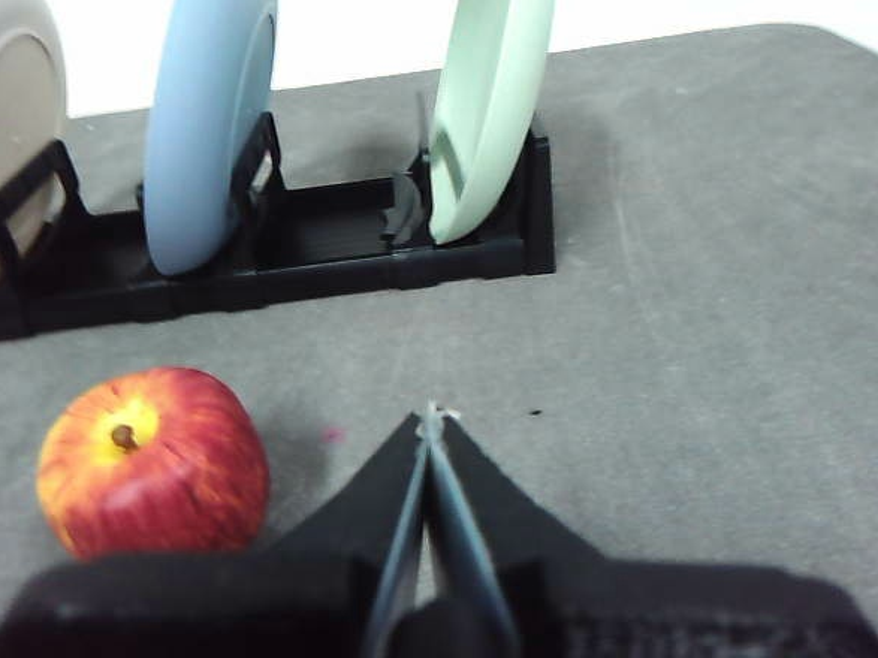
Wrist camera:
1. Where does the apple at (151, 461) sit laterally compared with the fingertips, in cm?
The side-to-side move that centers the gripper on the apple at (151, 461) is 9.0 cm left.
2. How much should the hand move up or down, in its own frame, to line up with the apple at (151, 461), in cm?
The gripper's vertical error to the apple at (151, 461), expressed in its own frame, is 5.3 cm down.
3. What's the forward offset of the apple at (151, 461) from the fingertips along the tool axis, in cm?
Projected onto the approach axis, the distance from the fingertips to the apple at (151, 461) comes to 6.5 cm.
